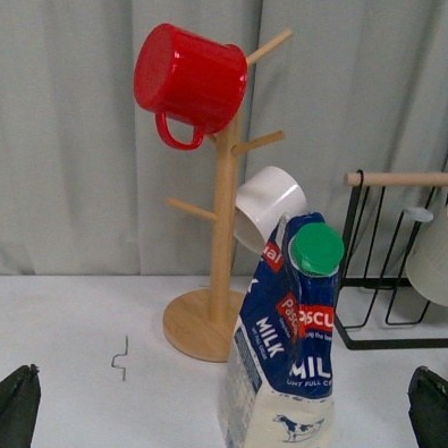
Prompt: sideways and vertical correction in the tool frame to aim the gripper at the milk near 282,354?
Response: 64 millimeters right; 128 millimeters down.

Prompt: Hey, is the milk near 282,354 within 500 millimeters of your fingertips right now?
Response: Yes.

